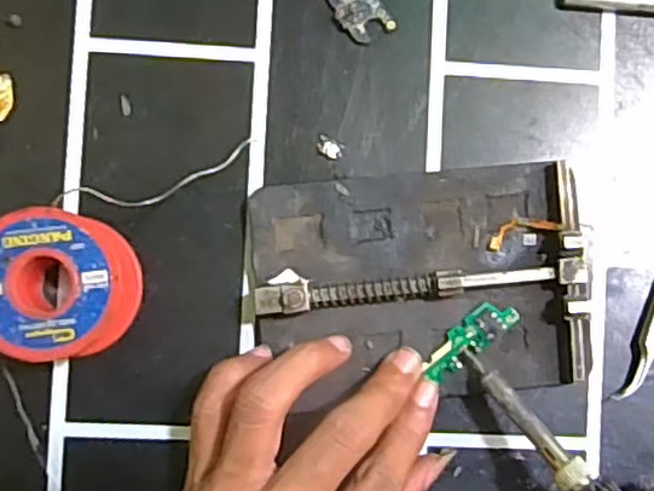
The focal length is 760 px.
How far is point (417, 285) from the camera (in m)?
0.285
